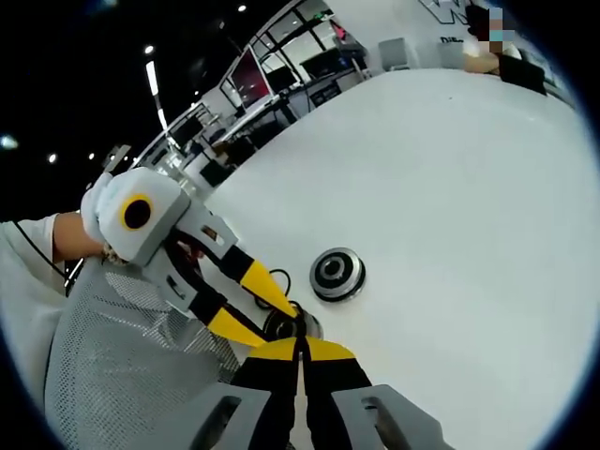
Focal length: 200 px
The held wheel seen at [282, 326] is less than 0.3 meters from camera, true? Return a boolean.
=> True
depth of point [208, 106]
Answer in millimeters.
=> 4095 millimeters
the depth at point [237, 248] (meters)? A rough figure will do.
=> 0.15 meters
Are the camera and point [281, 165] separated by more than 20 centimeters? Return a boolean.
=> True
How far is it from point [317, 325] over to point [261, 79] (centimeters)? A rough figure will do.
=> 76 centimeters
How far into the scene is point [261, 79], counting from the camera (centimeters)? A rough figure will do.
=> 52 centimeters
